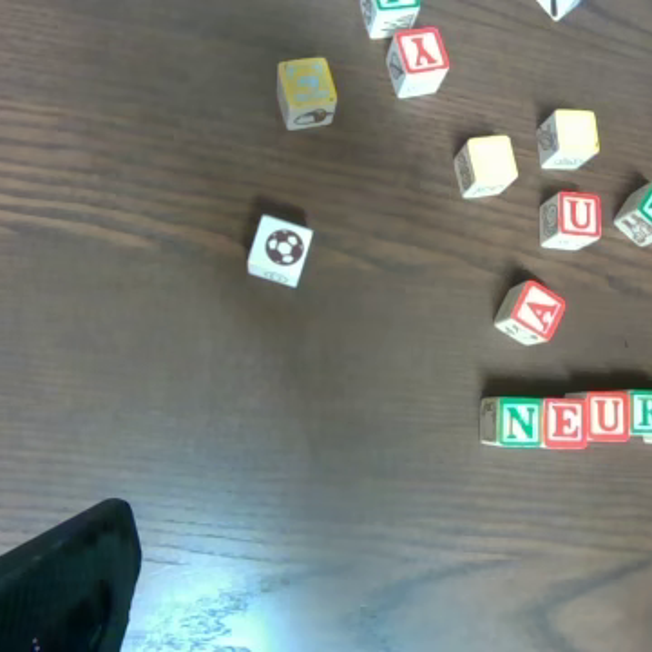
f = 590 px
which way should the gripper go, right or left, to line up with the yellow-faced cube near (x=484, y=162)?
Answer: Right
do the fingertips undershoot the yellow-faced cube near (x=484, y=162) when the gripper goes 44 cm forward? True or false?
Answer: False
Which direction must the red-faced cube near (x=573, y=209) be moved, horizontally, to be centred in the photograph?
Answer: Left
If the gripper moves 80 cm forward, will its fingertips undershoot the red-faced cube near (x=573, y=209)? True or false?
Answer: False
